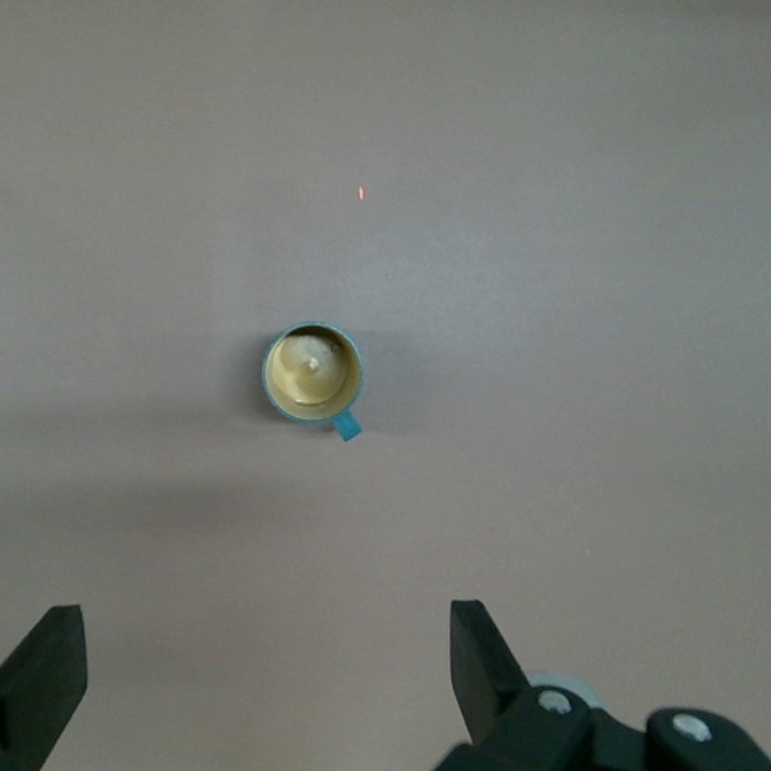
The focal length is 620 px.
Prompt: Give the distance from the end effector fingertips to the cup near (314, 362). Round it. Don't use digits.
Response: seventeen inches

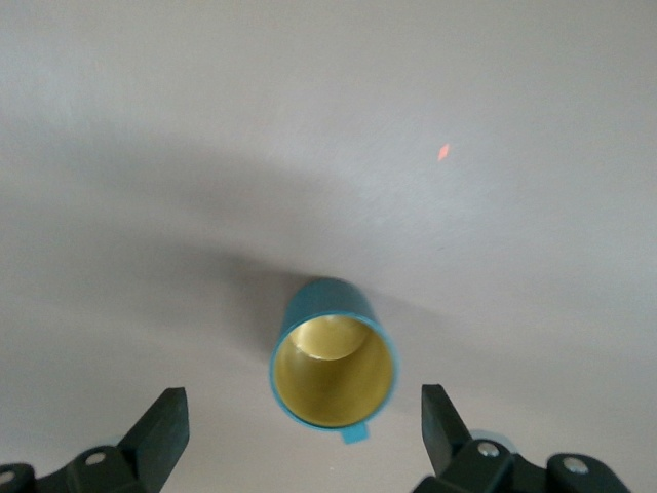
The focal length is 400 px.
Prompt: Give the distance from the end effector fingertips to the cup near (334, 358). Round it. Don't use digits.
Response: seven inches

